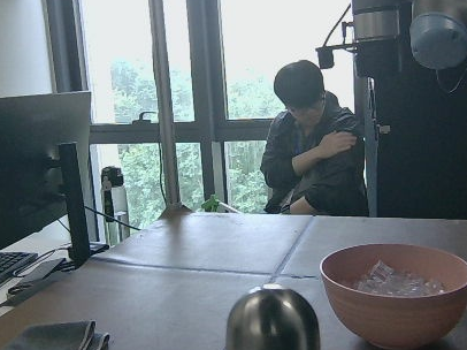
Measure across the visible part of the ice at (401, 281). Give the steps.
Real size ~ 10.7 cm
Edge pixels: (364, 275), (443, 288)
Size in pixels = sqrt((443 - 364)**2 + (288 - 275)**2) = 80 px
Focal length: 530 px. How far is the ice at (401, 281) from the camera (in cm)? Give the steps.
Distance from the camera = focal length * real size / size in pixels = 530 * 10.7 / 80 = 70.9 cm
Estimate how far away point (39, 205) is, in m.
1.237
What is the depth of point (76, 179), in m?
1.247
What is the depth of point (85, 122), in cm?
144.1
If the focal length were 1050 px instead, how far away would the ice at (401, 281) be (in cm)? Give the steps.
Distance from the camera = focal length * real size / size in pixels = 1050 * 10.7 / 80 = 140.4 cm
